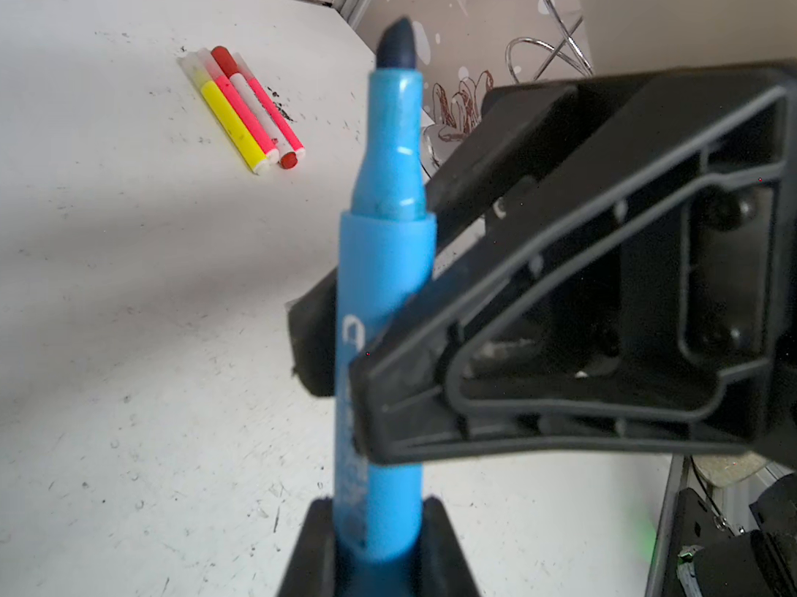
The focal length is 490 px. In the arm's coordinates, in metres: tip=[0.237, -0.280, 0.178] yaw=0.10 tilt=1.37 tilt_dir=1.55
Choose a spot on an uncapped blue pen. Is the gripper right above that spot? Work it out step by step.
Uncapped blue pen: pixel (384, 265)
Where the gripper would land: (368, 523)
Gap right in the picture ≈ -0.024 m (measured parallel to the ground, though from here the point appears right of the landing spot)
Gap up in the picture ≈ 0.013 m
Picture right, in the arm's axes = (cos(yaw), sin(yaw)) = (cos(0.10), sin(0.10)) = (0.995, 0.100)
Picture up, in the arm's axes = (-sin(yaw), cos(yaw)) = (-0.100, 0.995)
Move = gap right × picture right + gap up × picture up = -0.024 × (0.995, 0.100) + 0.013 × (-0.100, 0.995) = (-0.025, 0.011) m
Goal = tip + move = (0.237, -0.280) + (-0.025, 0.011) = (0.212, -0.269) m
Distance to move = √((-0.025)² + 0.011²) = 0.027 m
Lined up (within 0.02 m)? 0.027 ≥ 0.02, so no
